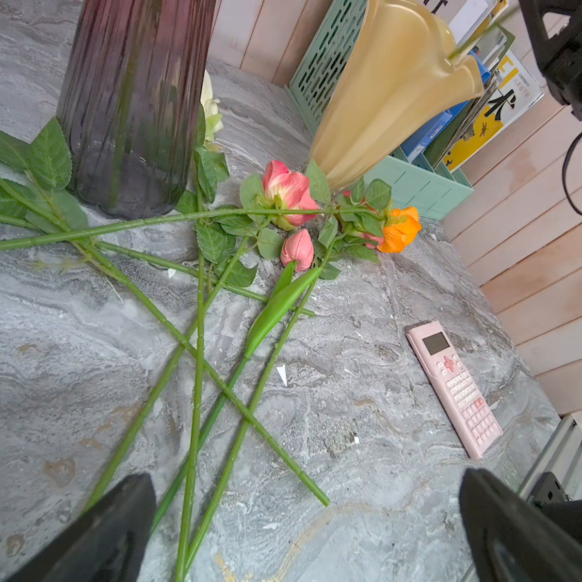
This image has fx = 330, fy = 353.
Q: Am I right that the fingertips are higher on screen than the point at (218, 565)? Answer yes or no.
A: yes
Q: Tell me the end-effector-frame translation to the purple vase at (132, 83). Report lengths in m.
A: 0.112 left / 0.109 up / 0.183 forward
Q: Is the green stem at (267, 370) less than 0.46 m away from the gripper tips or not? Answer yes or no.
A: yes
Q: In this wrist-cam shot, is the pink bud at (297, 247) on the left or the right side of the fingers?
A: left
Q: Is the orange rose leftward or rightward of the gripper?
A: right
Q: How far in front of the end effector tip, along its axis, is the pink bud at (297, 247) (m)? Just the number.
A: 0.272
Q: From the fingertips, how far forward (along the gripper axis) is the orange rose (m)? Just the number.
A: 0.398
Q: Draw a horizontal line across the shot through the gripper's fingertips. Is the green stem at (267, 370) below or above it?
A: above
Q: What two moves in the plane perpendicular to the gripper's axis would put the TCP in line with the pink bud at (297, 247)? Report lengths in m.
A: 0.010 left / 0.025 down
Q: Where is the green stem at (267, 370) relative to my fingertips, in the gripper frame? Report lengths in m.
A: 0.034 left / 0.097 down / 0.169 forward
